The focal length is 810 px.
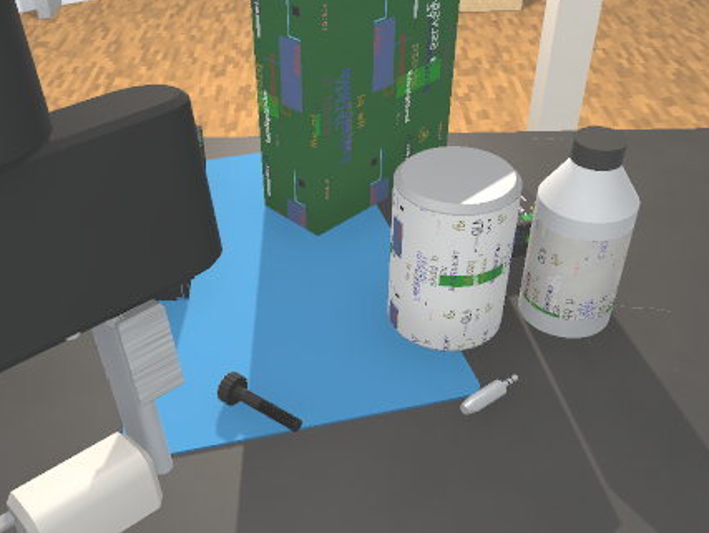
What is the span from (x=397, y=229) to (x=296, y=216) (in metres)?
0.160

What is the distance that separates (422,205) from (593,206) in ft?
0.333

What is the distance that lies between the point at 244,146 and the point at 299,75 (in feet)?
0.647

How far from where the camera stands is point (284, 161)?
605 mm

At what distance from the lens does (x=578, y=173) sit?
0.480m

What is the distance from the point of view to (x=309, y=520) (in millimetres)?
415

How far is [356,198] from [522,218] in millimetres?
127

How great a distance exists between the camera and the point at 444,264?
1.546 ft

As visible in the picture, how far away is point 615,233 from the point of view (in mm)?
485

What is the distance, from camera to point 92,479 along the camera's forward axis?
0.887 feet

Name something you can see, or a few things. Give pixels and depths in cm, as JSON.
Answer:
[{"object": "box", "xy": [352, 39], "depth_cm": 55.0}, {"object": "bottle", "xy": [580, 238], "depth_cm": 48.6}, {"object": "plug", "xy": [75, 507], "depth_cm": 26.4}, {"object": "bolt", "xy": [241, 394], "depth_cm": 46.6}]

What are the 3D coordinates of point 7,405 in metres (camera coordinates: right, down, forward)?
(-0.211, 0.085, 0.474)

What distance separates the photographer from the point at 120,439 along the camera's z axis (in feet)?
0.945

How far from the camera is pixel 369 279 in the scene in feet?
1.885

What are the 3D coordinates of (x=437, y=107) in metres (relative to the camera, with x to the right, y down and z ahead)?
(0.066, -0.128, 0.657)
